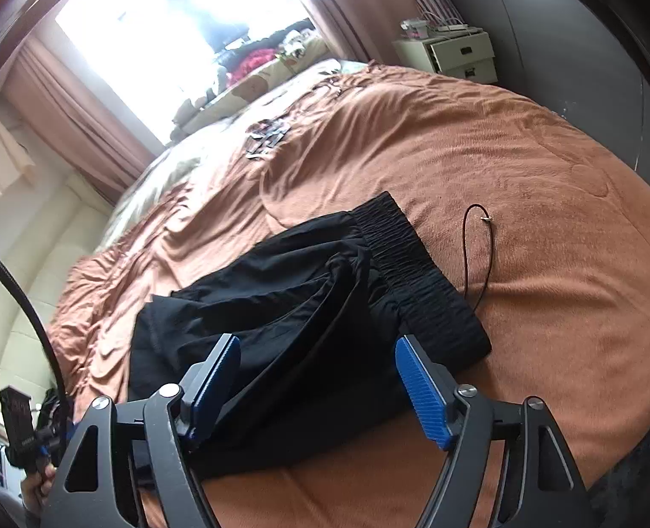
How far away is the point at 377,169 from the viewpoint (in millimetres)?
353

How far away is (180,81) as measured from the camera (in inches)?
53.06

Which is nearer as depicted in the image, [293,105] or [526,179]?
[526,179]

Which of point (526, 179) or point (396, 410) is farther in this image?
point (526, 179)

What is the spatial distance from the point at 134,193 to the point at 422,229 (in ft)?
4.86

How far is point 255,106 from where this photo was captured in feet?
3.69

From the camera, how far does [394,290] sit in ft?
0.64

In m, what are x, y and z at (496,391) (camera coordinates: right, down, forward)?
(0.120, 0.086, 0.142)

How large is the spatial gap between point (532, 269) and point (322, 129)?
0.40 m

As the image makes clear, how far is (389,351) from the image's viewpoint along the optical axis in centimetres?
17.5

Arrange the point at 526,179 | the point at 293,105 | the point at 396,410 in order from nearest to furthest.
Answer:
1. the point at 396,410
2. the point at 526,179
3. the point at 293,105

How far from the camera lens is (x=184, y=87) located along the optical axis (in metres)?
1.37

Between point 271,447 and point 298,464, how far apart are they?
28 millimetres

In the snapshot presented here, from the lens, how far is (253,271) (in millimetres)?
315

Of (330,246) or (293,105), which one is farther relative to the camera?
(293,105)

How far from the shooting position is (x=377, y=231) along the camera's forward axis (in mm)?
237

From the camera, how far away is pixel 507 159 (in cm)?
24.9

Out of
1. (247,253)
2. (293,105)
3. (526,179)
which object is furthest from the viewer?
(293,105)

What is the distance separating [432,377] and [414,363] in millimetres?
13

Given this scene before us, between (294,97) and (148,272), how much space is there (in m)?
0.72

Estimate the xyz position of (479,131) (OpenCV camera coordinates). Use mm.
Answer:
(224, -193, 306)

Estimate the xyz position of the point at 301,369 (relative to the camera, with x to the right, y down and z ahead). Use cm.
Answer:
(-1.5, 6.9, 16.6)

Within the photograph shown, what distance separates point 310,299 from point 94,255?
4.085 feet
